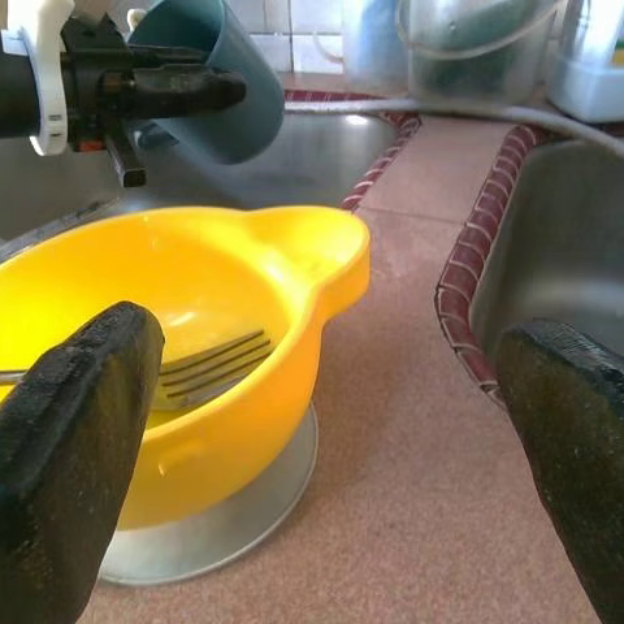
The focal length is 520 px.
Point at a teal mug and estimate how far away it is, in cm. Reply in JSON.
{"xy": [233, 135], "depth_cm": 32.7}
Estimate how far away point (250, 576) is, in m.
0.144
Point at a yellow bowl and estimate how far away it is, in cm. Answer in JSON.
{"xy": [221, 273], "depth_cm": 18.7}
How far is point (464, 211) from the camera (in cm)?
29.7
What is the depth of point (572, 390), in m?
0.076
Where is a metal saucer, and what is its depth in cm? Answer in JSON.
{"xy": [183, 549], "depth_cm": 14.1}
